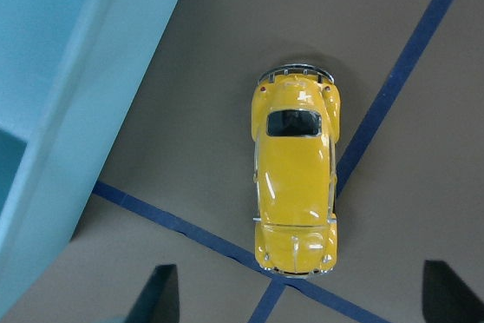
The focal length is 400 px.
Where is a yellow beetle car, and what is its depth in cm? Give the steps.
Position in the image: (296, 97)
Endpoints: (295, 64), (295, 276)
Apparent span = 276 − 64 = 212 px
True span ≈ 11.5 cm
Depth = focal length × true span ÷ apparent span = 400 × 11.5 ÷ 212 = 21.7 cm
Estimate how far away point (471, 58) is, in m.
0.214
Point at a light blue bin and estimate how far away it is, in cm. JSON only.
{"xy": [76, 84], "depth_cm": 14.3}
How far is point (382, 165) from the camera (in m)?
0.232
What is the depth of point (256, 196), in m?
0.245
